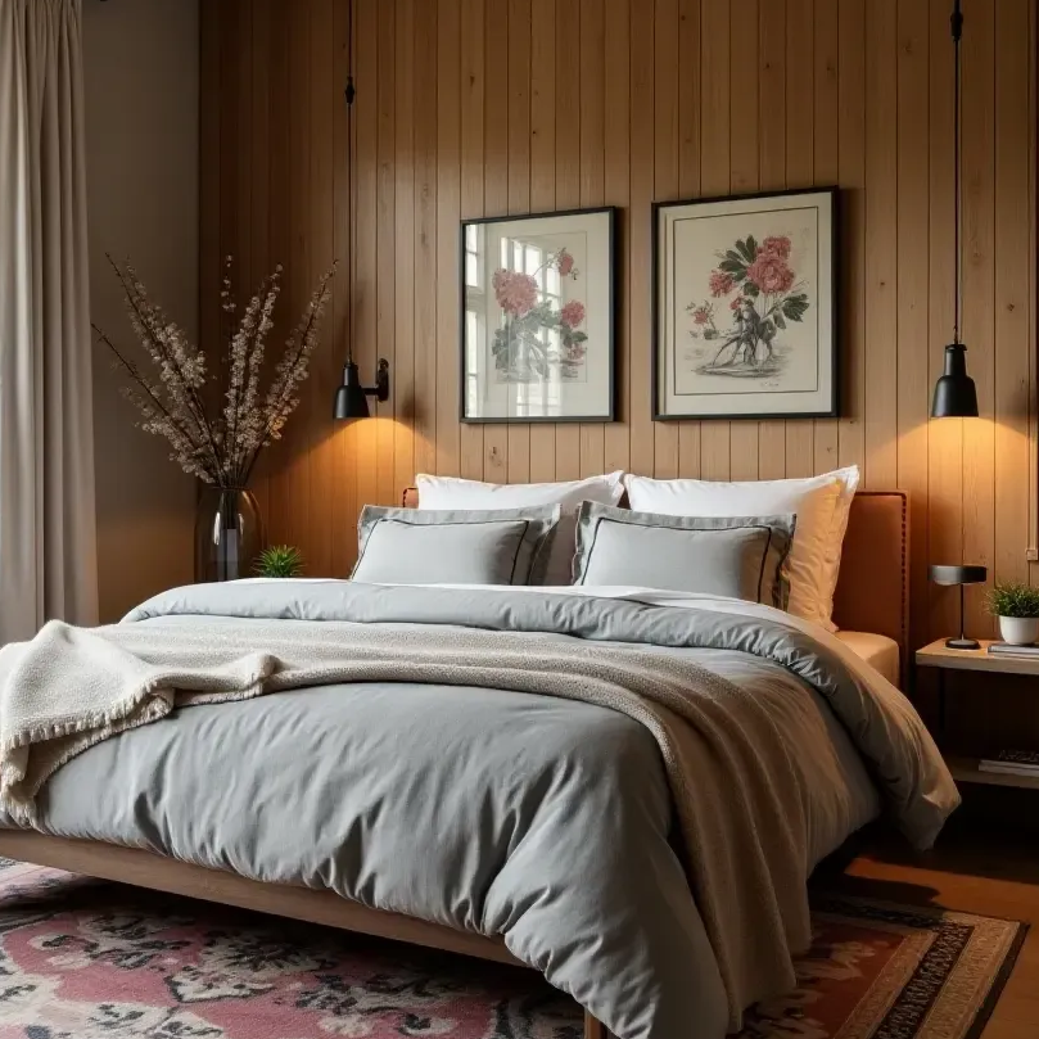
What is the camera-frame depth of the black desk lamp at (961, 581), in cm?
380.5
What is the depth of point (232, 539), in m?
4.906
